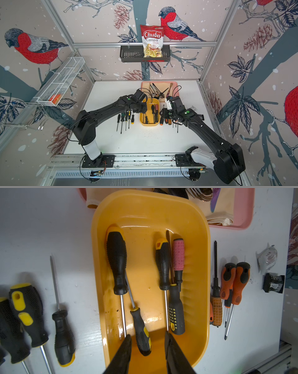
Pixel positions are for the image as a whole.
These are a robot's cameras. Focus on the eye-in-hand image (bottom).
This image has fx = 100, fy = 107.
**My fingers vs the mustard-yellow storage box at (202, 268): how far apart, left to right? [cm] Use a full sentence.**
Lining my fingers up with the mustard-yellow storage box at (202, 268) takes a sideways move of 8.6 cm to the right.

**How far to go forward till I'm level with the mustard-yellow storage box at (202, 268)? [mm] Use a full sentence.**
Measured along the approach axis, the fingertips are short of the mustard-yellow storage box at (202, 268) by 95 mm.

